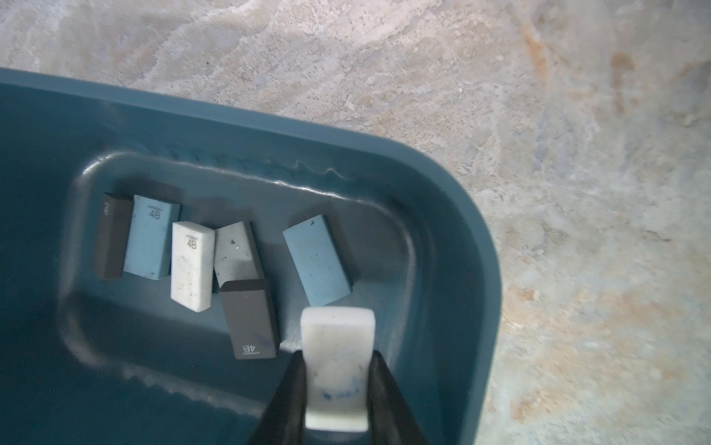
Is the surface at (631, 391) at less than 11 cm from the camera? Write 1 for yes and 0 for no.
0
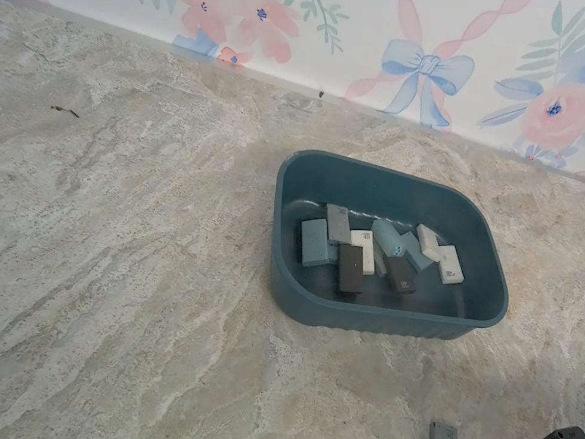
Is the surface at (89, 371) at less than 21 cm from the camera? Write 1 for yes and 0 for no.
0
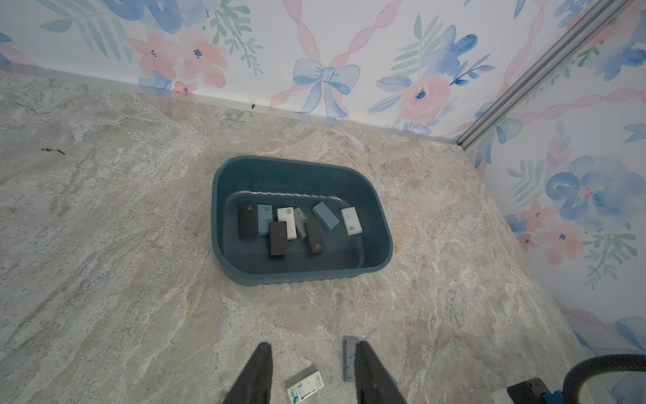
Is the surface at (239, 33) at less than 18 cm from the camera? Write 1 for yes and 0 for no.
0
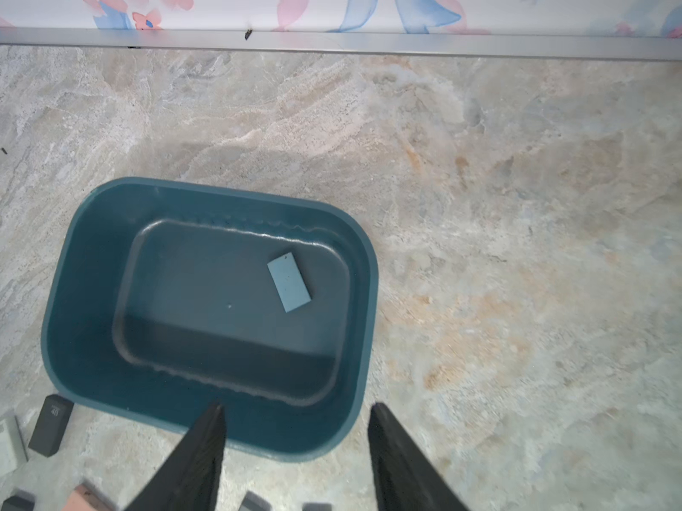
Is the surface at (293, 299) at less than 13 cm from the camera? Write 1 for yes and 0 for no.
0
